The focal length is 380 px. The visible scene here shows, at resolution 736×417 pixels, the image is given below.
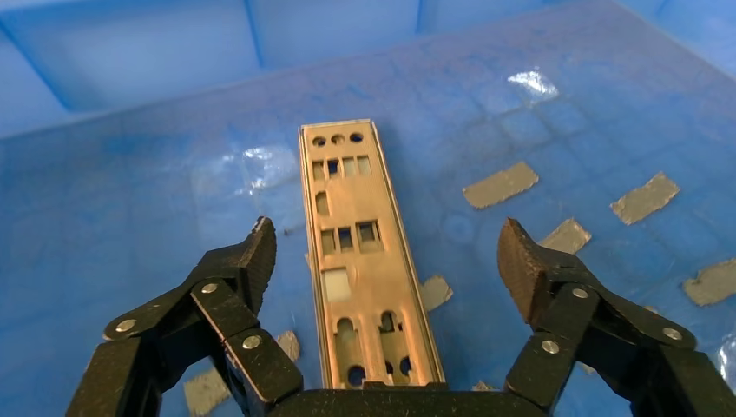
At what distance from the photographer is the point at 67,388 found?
0.206 metres

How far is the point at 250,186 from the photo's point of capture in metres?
0.282

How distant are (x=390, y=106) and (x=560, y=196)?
0.513 feet

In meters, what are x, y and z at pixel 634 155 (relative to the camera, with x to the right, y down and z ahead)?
(0.214, -0.047, 0.302)

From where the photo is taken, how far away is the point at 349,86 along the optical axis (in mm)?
343

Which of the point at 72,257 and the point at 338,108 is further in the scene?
the point at 338,108

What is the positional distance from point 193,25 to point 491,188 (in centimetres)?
26.0

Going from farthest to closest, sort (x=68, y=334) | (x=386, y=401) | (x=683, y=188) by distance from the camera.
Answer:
(x=683, y=188) → (x=68, y=334) → (x=386, y=401)

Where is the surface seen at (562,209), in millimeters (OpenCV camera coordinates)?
(141, -2, 273)

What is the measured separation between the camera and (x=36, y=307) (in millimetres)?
230

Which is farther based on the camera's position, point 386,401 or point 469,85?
point 469,85

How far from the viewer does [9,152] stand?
29.8 cm

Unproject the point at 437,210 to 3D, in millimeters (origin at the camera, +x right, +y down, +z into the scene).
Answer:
(50, -2, 274)

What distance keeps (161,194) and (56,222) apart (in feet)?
0.235

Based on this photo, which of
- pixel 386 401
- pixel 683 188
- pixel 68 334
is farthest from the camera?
pixel 683 188

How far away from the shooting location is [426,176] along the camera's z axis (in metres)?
0.290

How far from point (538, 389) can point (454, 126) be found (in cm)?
26.9

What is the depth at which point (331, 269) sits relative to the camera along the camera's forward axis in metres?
0.230

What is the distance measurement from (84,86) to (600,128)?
425 mm

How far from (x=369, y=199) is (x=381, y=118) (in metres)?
0.097

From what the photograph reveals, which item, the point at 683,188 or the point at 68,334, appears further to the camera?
the point at 683,188

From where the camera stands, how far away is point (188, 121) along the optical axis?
1.042ft

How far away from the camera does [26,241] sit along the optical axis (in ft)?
0.838
